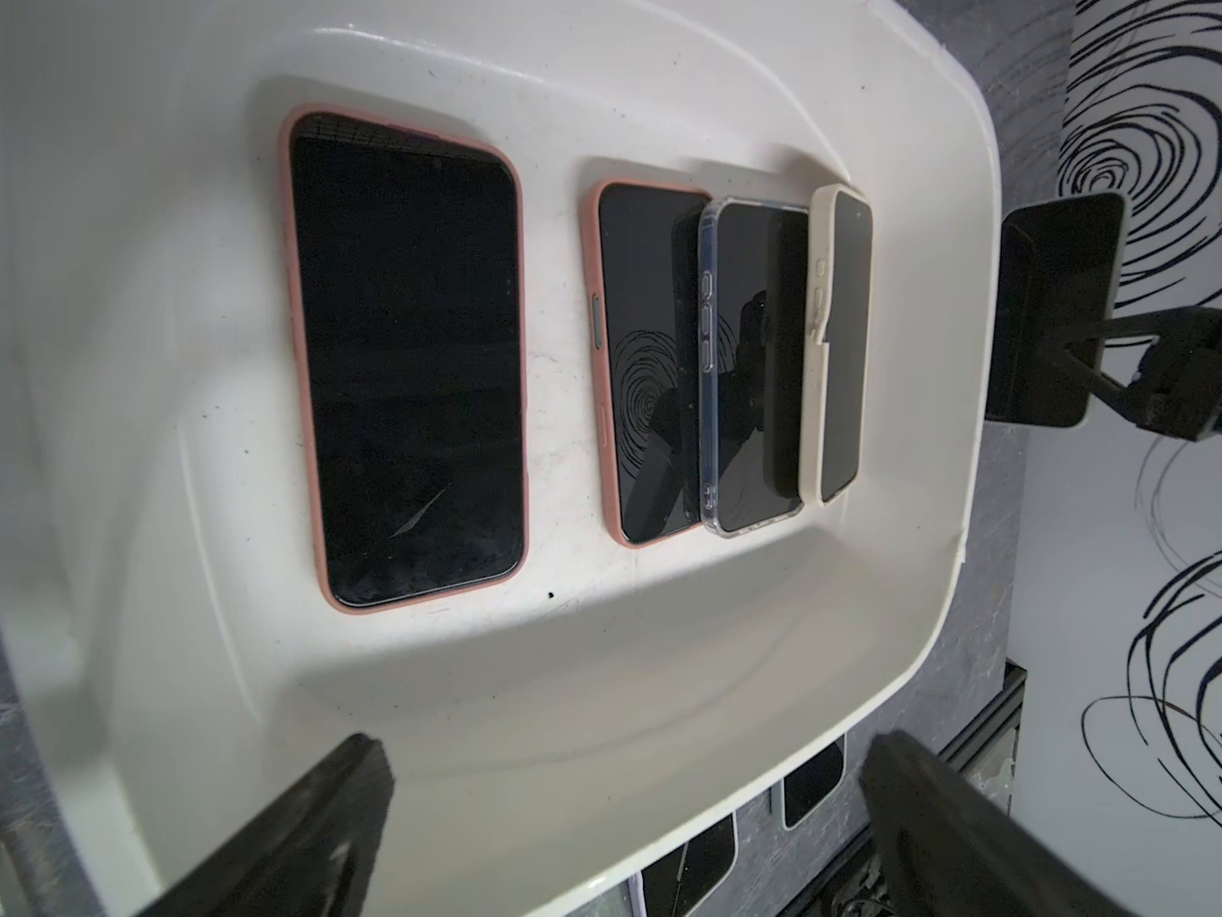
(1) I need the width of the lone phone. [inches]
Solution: 2.8 inches.
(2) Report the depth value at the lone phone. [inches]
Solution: 6.9 inches.
